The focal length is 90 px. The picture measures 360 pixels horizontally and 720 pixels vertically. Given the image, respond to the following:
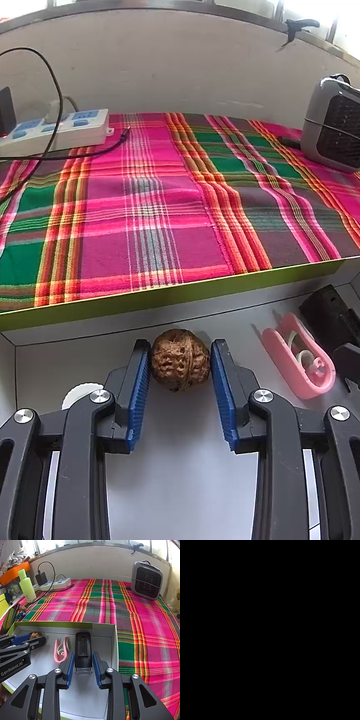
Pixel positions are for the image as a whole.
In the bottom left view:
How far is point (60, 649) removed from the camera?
128 millimetres

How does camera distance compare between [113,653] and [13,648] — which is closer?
[13,648]

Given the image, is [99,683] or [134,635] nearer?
[99,683]

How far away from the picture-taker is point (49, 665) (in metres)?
0.125

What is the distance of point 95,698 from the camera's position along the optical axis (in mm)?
92

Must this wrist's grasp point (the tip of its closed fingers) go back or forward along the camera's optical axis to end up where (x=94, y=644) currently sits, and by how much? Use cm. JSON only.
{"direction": "forward", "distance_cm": 2.1}

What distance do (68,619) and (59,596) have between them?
5.39 inches

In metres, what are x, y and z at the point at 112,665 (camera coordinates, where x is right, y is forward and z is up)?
(0.034, 0.116, -0.052)

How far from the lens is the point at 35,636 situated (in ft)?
0.454

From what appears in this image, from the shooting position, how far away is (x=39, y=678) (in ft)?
0.203

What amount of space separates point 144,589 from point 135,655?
23.5 cm

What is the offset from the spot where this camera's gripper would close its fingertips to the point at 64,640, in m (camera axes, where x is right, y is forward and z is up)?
(-0.031, 0.009, 0.023)

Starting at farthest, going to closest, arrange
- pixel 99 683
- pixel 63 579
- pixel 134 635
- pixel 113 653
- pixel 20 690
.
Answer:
pixel 63 579
pixel 134 635
pixel 113 653
pixel 99 683
pixel 20 690

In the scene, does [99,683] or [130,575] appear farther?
[130,575]

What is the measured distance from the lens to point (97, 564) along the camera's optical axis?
0.376 m

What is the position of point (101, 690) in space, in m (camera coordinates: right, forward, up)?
(0.019, 0.100, -0.086)

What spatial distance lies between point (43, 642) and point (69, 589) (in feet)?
0.836

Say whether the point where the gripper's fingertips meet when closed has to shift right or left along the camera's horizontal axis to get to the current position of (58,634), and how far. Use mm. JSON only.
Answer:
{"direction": "left", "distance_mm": 53}

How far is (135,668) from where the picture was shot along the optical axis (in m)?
0.117

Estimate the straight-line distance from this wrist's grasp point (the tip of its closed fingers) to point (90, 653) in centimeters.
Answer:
1.6

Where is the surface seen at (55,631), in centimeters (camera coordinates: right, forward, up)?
(-7.0, 16.1, -0.3)

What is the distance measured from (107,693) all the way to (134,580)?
31.7cm

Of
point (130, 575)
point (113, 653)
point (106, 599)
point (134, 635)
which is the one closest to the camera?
point (113, 653)

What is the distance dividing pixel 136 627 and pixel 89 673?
0.446ft

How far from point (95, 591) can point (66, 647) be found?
233 mm

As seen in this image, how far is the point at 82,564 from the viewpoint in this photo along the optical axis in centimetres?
38.5

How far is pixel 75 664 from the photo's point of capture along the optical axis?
10.9 cm
